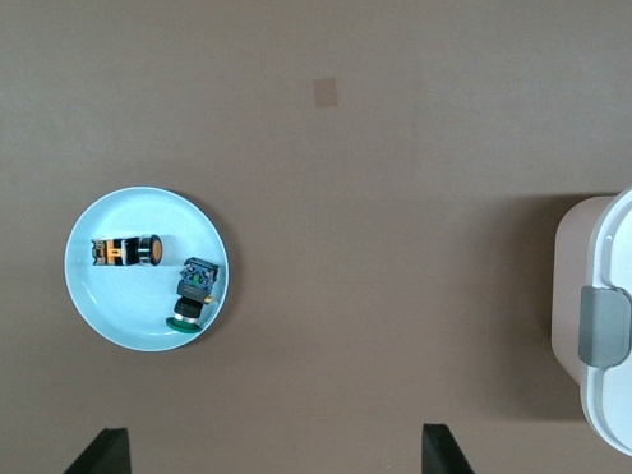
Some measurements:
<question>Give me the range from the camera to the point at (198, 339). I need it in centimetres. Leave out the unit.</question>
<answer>56.8</answer>
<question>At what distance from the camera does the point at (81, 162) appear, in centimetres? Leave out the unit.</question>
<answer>55.1</answer>
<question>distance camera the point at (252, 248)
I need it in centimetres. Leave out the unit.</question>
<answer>55.3</answer>
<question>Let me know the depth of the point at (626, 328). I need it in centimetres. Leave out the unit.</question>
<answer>38.6</answer>
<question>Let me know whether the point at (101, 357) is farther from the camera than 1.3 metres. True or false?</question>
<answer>False</answer>
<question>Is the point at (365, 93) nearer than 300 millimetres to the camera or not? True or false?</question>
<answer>False</answer>
